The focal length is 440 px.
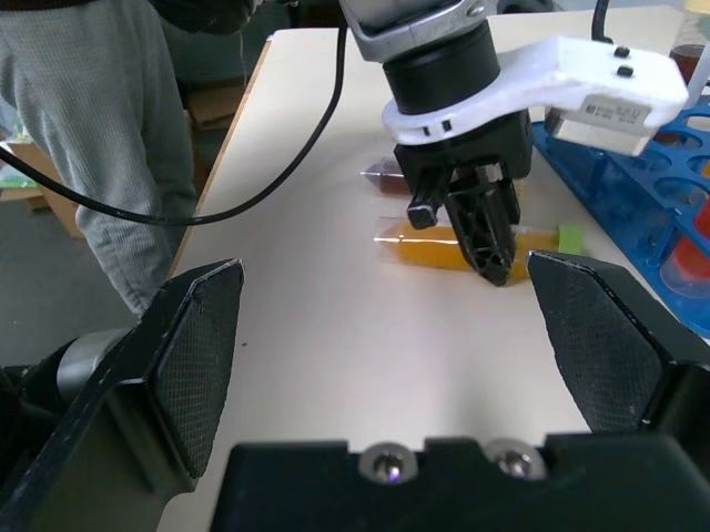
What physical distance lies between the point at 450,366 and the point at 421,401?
0.081ft

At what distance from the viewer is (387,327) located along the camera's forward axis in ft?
0.761

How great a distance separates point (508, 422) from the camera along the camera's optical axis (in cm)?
18.9

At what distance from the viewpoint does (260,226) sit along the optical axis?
0.984ft

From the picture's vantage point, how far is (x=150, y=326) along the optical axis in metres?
0.066

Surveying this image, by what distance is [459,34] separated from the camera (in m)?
0.169

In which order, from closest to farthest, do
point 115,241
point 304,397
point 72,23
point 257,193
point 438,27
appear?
point 438,27
point 304,397
point 257,193
point 72,23
point 115,241

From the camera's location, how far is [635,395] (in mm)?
66

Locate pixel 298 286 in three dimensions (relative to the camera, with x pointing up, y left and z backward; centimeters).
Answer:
(-1.2, 3.1, -25.8)

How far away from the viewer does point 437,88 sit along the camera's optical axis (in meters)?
0.181

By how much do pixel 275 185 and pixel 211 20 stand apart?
12.8cm

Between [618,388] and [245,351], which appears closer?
[618,388]

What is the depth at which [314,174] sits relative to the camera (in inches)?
13.55

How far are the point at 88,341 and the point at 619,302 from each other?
0.431m

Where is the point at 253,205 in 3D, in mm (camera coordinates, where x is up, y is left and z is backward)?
(44, 71, -317)

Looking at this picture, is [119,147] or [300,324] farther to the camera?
[119,147]

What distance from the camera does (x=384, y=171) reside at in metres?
0.310

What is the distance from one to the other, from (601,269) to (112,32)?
0.757m

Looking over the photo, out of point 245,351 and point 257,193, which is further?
point 257,193

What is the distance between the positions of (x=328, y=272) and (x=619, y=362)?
204 millimetres

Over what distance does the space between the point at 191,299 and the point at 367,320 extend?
0.554ft

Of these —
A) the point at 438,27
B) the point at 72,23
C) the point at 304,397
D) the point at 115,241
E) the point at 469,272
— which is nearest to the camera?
the point at 438,27

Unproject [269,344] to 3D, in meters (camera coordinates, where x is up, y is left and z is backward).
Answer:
(-0.041, 0.043, -0.228)
